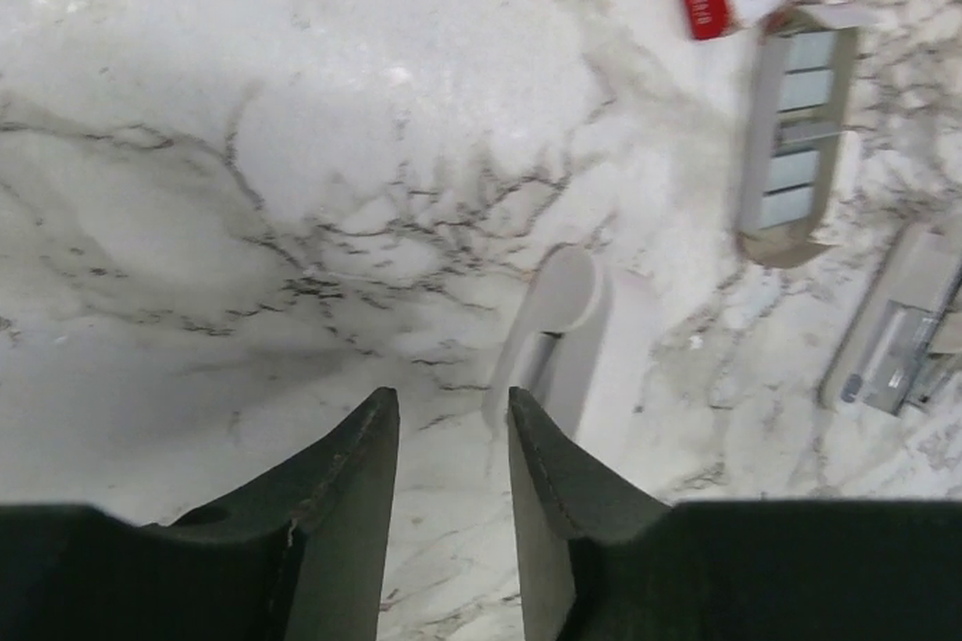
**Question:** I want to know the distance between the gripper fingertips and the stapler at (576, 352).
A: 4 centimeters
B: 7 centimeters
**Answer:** A

